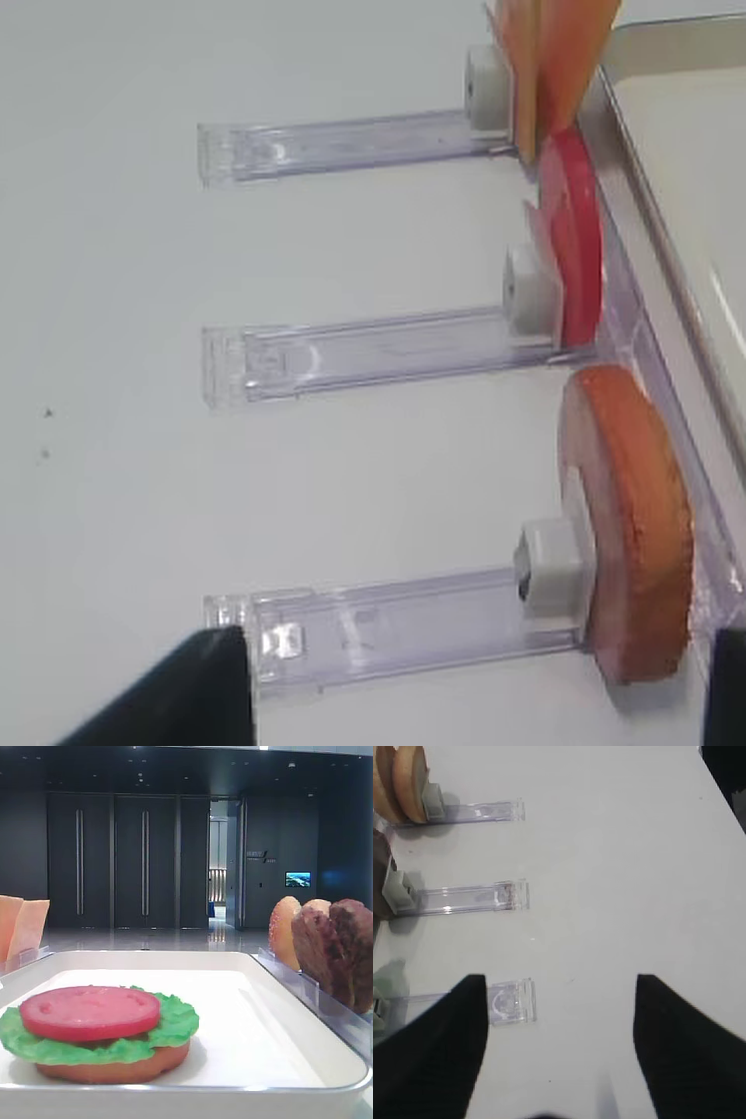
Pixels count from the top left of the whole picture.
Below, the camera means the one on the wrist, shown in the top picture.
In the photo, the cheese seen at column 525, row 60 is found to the right of the gripper.
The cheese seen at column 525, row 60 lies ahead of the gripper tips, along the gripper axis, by 36.3 cm.
